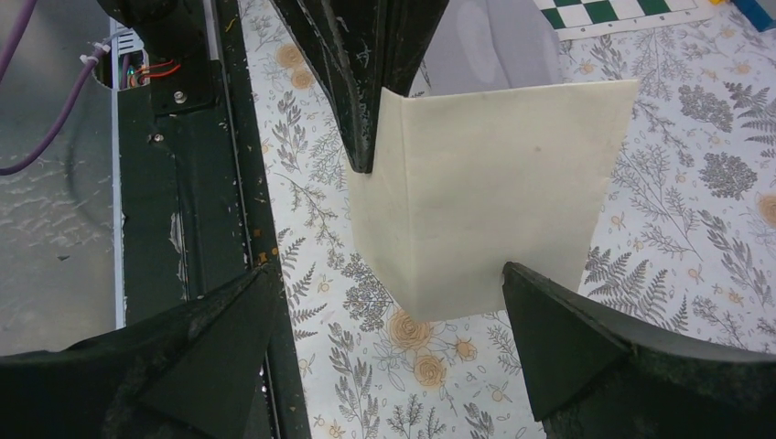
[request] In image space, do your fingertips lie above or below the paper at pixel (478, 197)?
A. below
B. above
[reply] A
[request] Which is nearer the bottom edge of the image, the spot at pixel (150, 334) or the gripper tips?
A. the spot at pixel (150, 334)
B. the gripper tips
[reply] A
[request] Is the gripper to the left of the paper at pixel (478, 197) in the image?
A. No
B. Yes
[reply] B
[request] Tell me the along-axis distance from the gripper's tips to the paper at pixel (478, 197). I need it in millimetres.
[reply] 7 millimetres
